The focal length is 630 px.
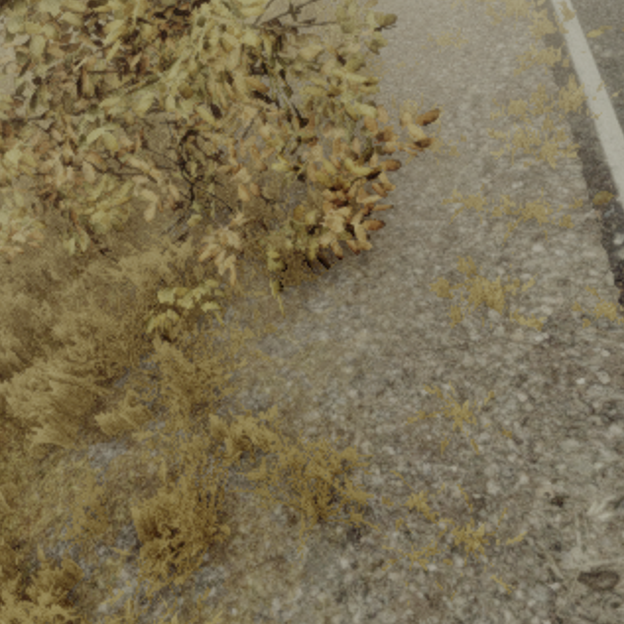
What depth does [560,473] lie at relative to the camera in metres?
3.73

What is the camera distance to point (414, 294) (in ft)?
15.2

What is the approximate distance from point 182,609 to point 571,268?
323 cm

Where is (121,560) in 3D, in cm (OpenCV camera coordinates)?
(-111, 137, 378)

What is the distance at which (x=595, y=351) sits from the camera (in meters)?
4.13

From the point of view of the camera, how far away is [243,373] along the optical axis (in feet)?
14.6

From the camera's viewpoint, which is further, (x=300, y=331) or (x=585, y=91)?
(x=585, y=91)

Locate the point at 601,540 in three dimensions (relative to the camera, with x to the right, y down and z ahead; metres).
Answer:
(1.39, 1.06, 3.50)

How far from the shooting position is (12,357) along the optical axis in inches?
186

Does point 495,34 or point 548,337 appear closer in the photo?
point 548,337

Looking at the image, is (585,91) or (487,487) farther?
(585,91)

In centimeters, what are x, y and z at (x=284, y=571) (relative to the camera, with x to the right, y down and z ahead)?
(-17, 132, 362)

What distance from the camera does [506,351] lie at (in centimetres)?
425

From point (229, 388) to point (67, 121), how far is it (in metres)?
1.95

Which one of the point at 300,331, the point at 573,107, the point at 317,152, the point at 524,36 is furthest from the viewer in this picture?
the point at 524,36

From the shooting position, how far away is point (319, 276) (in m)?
4.88

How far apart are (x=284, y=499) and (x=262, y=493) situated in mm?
325

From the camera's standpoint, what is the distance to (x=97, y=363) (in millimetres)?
4588

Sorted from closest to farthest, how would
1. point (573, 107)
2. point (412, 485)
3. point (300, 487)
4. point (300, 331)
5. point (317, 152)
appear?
point (300, 487), point (412, 485), point (317, 152), point (300, 331), point (573, 107)

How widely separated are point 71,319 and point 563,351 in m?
3.39

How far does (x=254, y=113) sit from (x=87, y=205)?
6.44 feet

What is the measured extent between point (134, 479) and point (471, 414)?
6.82ft

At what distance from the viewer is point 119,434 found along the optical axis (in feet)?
14.2
